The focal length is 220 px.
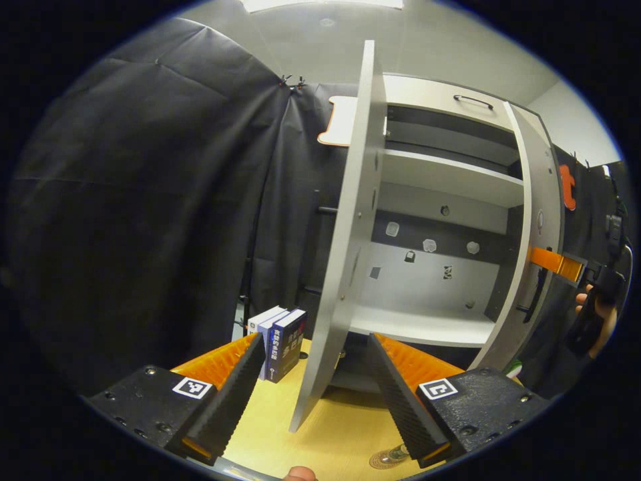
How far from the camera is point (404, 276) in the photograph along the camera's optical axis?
0.65m

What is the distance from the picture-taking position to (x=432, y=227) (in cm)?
61.9

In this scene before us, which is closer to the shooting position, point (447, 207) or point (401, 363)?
point (401, 363)

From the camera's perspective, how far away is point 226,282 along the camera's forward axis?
2.210 feet

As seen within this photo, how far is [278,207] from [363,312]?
506 mm

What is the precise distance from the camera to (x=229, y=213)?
2.082 feet

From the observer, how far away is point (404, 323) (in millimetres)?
460

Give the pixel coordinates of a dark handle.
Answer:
(473,99)

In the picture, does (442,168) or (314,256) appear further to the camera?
(314,256)

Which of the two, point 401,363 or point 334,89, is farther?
point 334,89

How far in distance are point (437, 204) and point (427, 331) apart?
0.45 m

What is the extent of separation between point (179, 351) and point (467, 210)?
3.584 feet

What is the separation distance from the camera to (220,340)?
657 mm

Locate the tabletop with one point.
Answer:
[332,434]

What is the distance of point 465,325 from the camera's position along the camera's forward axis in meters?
0.46

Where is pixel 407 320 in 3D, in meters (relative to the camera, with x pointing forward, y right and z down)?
(0.487, 0.228, 0.235)

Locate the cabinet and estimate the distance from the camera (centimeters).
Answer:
(446, 200), 60.1 centimeters

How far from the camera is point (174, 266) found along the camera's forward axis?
475 millimetres

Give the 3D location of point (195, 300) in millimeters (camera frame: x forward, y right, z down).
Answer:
(560, -392, 214)

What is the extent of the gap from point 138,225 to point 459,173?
2.528 ft

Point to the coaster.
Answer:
(384,461)
